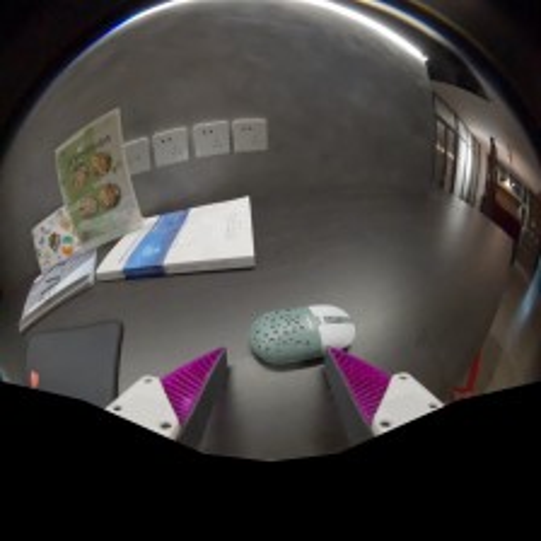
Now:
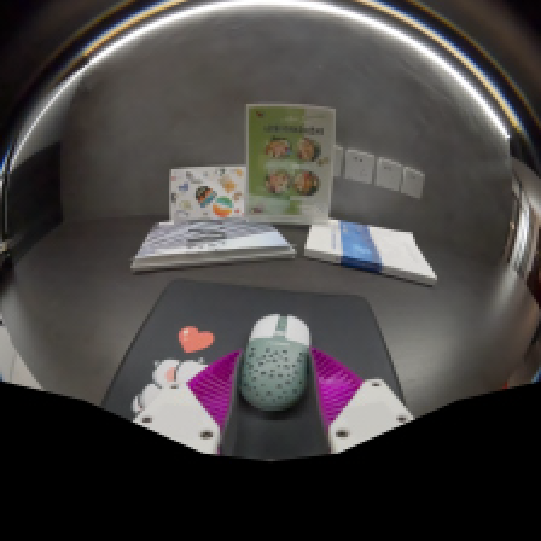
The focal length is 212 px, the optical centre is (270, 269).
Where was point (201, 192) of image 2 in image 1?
[52, 239]
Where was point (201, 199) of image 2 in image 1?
[53, 245]
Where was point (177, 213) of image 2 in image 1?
[44, 265]
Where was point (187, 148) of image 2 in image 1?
[39, 204]
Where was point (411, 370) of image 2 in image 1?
hidden
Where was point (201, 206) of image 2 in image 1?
[55, 252]
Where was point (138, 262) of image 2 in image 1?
[21, 325]
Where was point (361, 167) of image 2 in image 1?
[171, 147]
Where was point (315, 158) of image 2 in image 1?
[109, 168]
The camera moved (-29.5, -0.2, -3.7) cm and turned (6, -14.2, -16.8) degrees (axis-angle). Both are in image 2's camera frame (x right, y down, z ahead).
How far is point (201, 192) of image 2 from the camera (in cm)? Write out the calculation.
Match in image 1: (52, 239)
Lens distortion: too large to triangulate
Estimated depth ≈ 50.9 cm
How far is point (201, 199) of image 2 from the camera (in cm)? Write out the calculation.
Match in image 1: (53, 245)
Lens distortion: too large to triangulate
Estimated depth ≈ 51.4 cm
